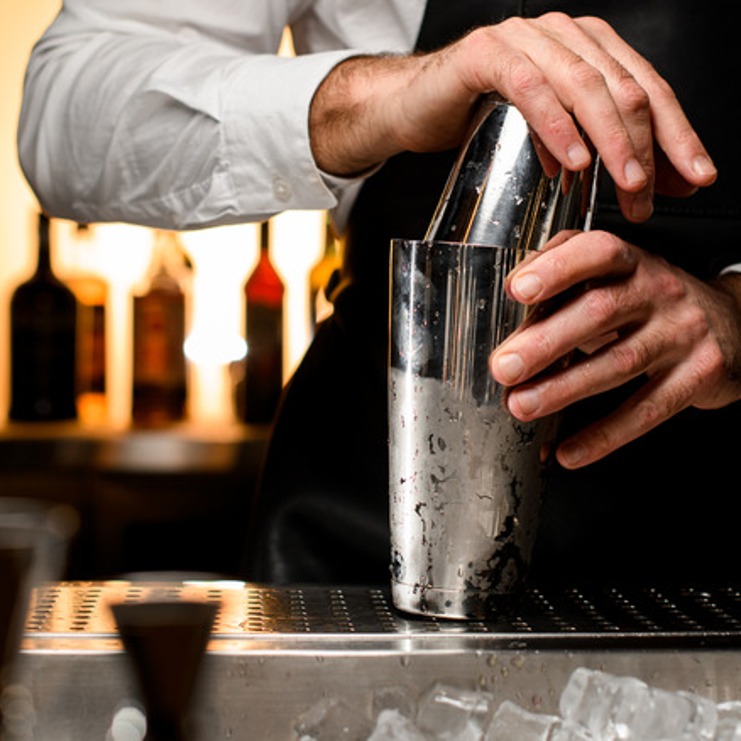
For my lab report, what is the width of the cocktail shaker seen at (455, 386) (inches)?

3.1in

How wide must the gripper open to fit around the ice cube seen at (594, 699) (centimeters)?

3.4cm

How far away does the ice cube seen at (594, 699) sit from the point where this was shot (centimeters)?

84.3cm

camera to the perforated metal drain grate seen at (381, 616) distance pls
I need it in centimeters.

92.5cm

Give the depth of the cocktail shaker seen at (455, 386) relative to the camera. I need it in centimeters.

87.1cm

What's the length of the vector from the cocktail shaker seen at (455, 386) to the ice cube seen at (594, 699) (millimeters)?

150mm

